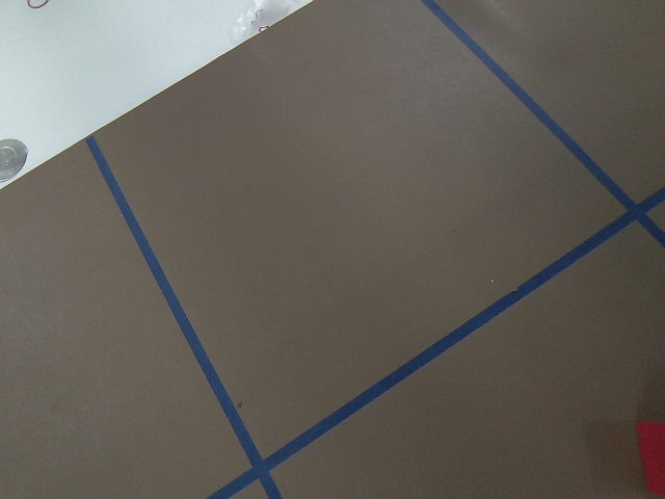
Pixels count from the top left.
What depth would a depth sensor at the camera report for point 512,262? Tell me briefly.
Estimated at 438 mm.
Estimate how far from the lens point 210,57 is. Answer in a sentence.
It's 678 mm away.
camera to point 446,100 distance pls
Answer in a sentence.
It's about 498 mm away.
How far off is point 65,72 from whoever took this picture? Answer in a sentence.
It's about 700 mm away.
